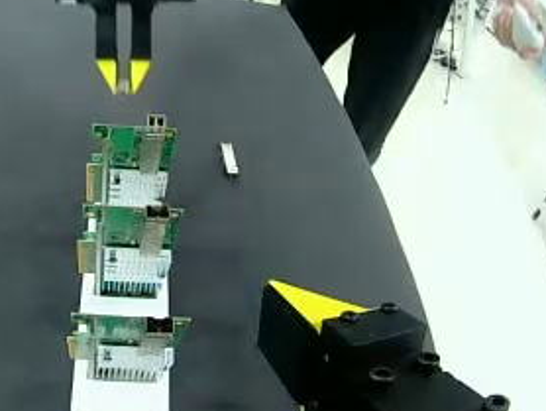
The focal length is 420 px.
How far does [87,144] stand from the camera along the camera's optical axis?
1.479 ft

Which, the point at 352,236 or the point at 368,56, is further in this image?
the point at 368,56

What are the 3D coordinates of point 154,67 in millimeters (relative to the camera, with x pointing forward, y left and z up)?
(572, 170, 204)

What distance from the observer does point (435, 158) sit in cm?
207.0

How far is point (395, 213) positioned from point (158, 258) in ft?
5.10

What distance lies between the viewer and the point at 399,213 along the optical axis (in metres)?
1.73

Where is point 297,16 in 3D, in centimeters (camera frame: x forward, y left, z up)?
(102.6, -8.9, 48.5)

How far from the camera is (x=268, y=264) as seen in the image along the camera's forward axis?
0.43m

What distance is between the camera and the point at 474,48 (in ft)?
11.11

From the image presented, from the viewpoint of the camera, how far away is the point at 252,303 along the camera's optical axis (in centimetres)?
39.8

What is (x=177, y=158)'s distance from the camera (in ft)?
1.58

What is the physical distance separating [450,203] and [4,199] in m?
1.91

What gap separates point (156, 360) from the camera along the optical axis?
25.5cm

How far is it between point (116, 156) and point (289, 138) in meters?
0.30

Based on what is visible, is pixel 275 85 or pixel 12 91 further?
pixel 275 85

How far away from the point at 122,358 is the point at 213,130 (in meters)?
0.34

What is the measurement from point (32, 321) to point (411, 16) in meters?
0.95

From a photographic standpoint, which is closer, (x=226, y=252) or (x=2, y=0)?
(x=226, y=252)

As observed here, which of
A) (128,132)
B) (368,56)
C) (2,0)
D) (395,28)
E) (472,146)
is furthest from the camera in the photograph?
(472,146)

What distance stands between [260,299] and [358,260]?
5.15 inches

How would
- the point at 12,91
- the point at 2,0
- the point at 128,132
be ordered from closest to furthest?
the point at 128,132
the point at 12,91
the point at 2,0

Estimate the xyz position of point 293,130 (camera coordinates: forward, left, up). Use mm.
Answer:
(574, -30, 101)

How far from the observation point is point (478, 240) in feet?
5.91
